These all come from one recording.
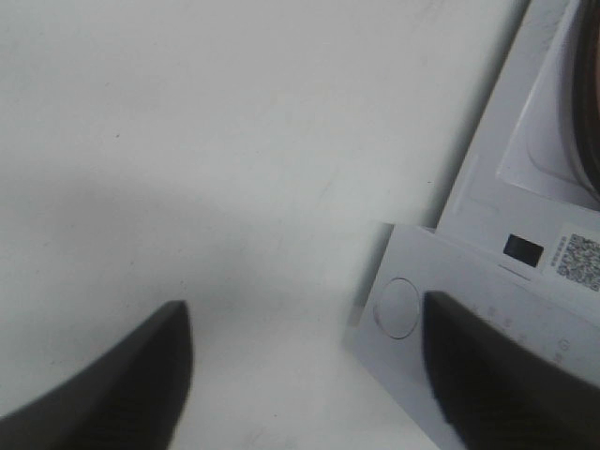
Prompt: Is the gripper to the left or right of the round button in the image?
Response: Left.

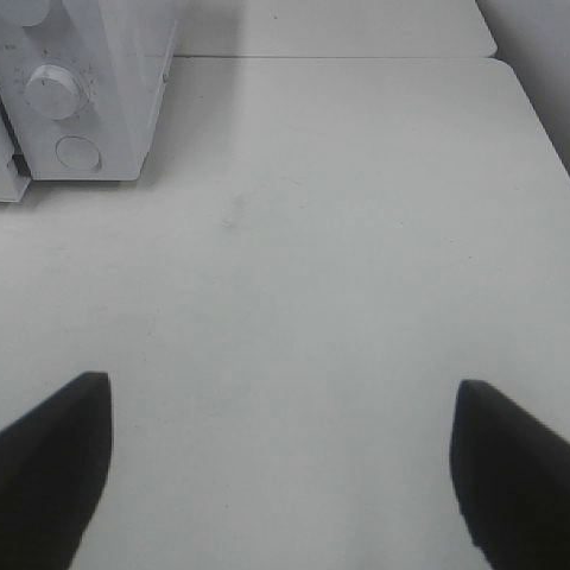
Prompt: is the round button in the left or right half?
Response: Left.

